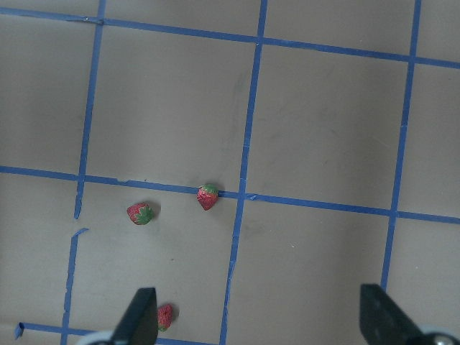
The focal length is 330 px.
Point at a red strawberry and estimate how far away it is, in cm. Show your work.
Location: (208, 192)
Endpoints: (199, 187), (214, 203)
Size in pixels = sqrt((214 - 199)**2 + (203 - 187)**2) = 22 px
Real size ~ 3.1 cm
Depth = focal length * real size / size in pixels = 330 * 3.1 / 22 = 46.5 cm
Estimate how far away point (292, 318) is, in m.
0.520
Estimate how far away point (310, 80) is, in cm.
50.1
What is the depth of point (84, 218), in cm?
50.7
